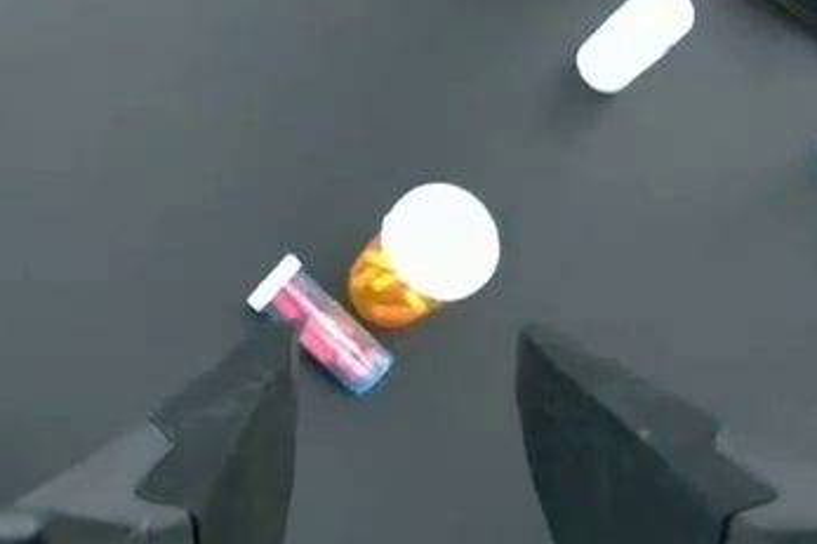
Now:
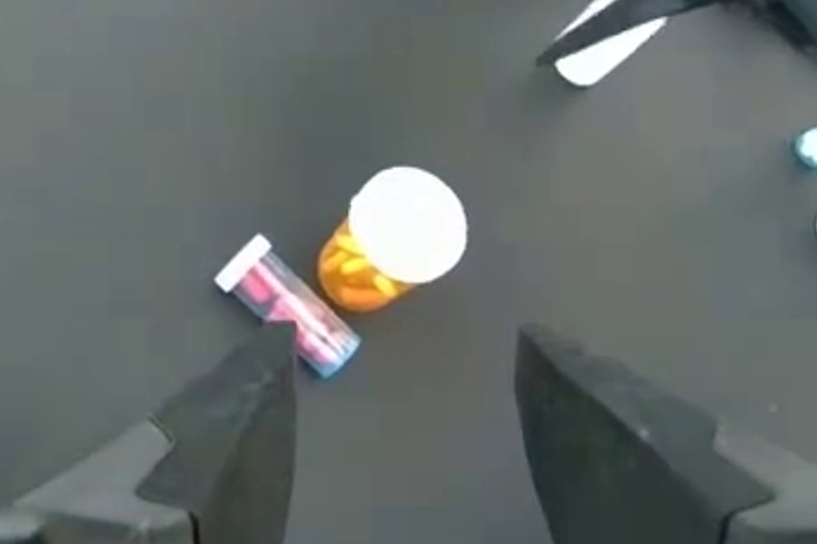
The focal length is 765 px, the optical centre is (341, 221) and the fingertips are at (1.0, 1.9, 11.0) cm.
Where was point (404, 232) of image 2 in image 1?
[436, 247]
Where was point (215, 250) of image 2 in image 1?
[245, 272]
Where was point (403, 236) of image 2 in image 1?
[436, 252]
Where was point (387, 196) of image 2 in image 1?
[419, 212]
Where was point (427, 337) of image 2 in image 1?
[458, 353]
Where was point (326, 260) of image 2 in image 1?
[356, 276]
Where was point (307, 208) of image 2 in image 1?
[336, 228]
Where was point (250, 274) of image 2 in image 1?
[281, 293]
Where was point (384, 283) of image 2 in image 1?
[415, 299]
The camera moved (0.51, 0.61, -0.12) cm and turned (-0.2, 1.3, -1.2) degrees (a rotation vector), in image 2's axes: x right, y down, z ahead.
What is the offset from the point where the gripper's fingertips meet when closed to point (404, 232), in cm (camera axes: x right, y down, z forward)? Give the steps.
In image 1: (436, 247)
Lens distortion: small
With the camera's turn undone = (436, 247) rotated by (0.2, -1.3, 1.2) degrees = (418, 246)
Shift in x = 418 - 404 = 14 px
Pixels from centre = 418 - 341 = 77 px
Depth = (focal length × move right - pixels from centre × move ahead) / shift = (765 × 0.51 - 77 × (-0.12)) / 14 = (390.15 - (-9.24)) / 14 = 399.39 / 14 = 28.5 cm
Right of the camera = (x - centre x) × depth / focal length = (404 - 341) × 28.5 / 765 = 2.3 cm
Down from the camera = (y - centre y) × depth / focal length = (232 - 221) × 28.5 / 765 = 0.4 cm
Offset = (right, down, depth) - fingertips = (2.3, 0.4, 28.5) - (1.0, 1.9, 11.0) = (1.3, -1.5, 17.5) cm
If I closed now, would that point be between the fingertips? no
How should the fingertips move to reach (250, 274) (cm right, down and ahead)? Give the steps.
In image 1: (281, 293)
Lens distortion: small
With the camera's turn undone = (281, 293) rotated by (0.2, -1.3, 1.2) degrees = (262, 289)
Shift in y = 289 - 274 = 15 px
Pixels from centre = 289 - 221 = 68 px
Depth = (focal length × move down - pixels from centre × move ahead) / shift = (765 × 0.61 - 68 × (-0.12)) / 15 = (466.65 - (-8.16)) / 15 = 474.81 / 15 = 31.7 cm
Right of the camera = (x - centre x) × depth / focal length = (250 - 341) × 31.7 / 765 = -3.8 cm
Down from the camera = (y - centre y) × depth / focal length = (274 - 221) × 31.7 / 765 = 2.2 cm
Offset = (right, down, depth) - fingertips = (-3.8, 2.2, 31.7) - (1.0, 1.9, 11.0) = (-4.8, 0.3, 20.7) cm
If I closed now, would that point be between the fingertips? no
